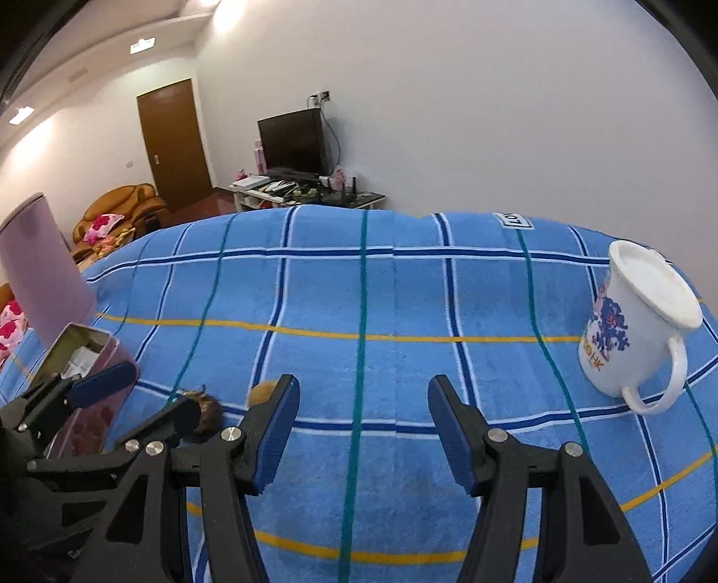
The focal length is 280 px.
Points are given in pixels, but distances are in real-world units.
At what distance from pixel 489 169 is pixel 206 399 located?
1.187 metres

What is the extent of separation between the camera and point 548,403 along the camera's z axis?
15.1 cm

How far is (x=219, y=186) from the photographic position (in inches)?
134.12

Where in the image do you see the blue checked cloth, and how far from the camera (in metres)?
(404,292), 0.232 metres

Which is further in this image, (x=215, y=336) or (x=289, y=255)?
(x=289, y=255)

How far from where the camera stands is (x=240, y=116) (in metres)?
2.060

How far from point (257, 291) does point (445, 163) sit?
1140 mm

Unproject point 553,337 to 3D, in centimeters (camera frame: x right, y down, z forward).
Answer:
(16.6, 2.5, 19.8)

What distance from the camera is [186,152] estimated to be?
295.2cm

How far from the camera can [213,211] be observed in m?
2.920

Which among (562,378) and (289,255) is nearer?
(562,378)

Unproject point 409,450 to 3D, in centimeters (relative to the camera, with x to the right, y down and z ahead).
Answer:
(2.6, 8.1, 14.2)

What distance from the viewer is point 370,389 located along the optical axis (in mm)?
177

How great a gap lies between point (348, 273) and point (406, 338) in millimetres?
77

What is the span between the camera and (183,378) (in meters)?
0.192

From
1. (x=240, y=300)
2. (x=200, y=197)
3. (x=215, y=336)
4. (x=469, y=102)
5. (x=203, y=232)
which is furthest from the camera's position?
(x=200, y=197)

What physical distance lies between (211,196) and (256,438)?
14.866 ft

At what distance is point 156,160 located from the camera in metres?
2.661
